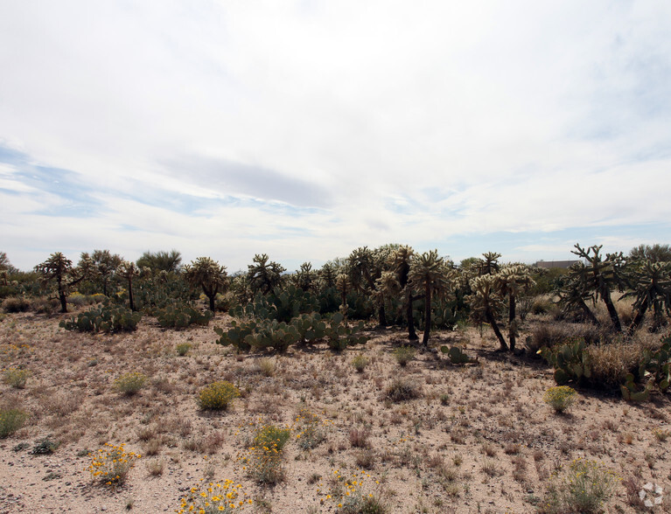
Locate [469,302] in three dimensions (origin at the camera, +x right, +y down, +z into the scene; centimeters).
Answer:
(573, 197, 1495)

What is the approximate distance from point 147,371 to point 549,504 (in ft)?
34.4

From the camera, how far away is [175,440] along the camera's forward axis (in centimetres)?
646

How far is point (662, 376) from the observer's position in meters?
8.91

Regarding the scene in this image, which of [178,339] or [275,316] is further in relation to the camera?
[275,316]

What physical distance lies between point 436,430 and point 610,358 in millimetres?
5577

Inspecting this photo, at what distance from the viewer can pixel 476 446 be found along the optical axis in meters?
6.41

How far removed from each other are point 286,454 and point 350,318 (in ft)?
53.3

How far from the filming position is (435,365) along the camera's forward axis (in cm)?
1181

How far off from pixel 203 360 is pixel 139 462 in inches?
259

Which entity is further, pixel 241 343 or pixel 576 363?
pixel 241 343

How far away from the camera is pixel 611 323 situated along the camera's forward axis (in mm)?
14242

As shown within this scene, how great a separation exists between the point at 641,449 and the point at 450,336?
10602mm

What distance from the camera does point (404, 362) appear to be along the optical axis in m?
11.8

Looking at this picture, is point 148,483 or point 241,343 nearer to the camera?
point 148,483

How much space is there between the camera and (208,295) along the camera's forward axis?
81.8 ft

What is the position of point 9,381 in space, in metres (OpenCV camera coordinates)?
(-8.70, 3.32, 9.31)

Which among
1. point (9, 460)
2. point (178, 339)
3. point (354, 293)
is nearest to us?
point (9, 460)

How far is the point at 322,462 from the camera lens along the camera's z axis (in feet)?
19.2

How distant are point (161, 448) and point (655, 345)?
13987 millimetres

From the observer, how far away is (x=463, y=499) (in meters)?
4.91

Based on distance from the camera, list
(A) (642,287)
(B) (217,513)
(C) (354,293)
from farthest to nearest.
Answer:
(C) (354,293) > (A) (642,287) > (B) (217,513)

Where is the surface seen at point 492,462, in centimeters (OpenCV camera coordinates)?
(259, 340, 577)
